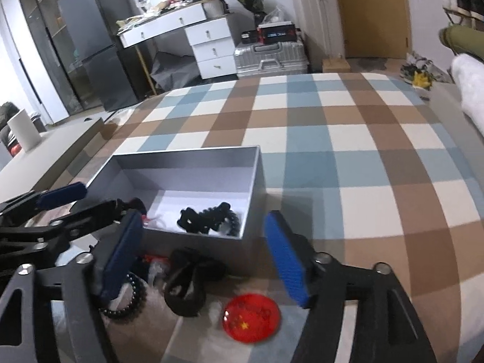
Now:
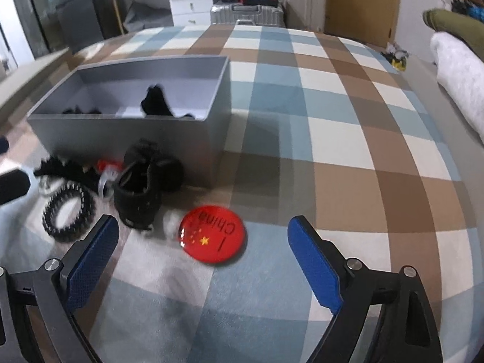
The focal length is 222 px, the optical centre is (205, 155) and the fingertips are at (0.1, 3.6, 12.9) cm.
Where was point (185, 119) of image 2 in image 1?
[224, 234]
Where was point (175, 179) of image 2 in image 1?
[217, 275]
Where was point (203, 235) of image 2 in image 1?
[243, 321]
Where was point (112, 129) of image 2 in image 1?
[158, 237]
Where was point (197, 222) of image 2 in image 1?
[238, 310]
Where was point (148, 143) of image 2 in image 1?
[192, 250]
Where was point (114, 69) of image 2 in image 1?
[150, 157]
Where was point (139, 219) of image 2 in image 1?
[187, 309]
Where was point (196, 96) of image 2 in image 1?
[232, 183]
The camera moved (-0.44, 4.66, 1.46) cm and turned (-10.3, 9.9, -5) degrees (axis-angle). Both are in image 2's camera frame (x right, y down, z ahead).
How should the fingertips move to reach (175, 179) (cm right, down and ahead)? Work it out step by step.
Match in image 1: (217, 275)
Lens distortion: too large to triangulate
Depth by eye ≈ 15.5 cm
Right of the camera = (x - centre x) · depth / focal length = (175 - 205) · 15.5 / 222 = -2.1 cm
Down from the camera = (y - centre y) · depth / focal length = (179 - 155) · 15.5 / 222 = 1.7 cm
From the fingertips = (right, down, depth) - fingertips = (-2.1, 1.7, 15.5) - (0.1, 3.6, 12.9) = (-2.2, -1.9, 2.6) cm
Is that point where the fingertips would close? no
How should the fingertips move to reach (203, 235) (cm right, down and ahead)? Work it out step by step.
Match in image 1: (243, 321)
Lens distortion: too large to triangulate
Depth by eye ≈ 13.4 cm
Right of the camera ≈ -0.1 cm
Down from the camera ≈ 5.1 cm
From the fingertips = (right, down, depth) - fingertips = (-0.1, 5.1, 13.4) - (0.1, 3.6, 12.9) = (-0.2, 1.5, 0.5) cm
Is that point where the fingertips would close? maybe
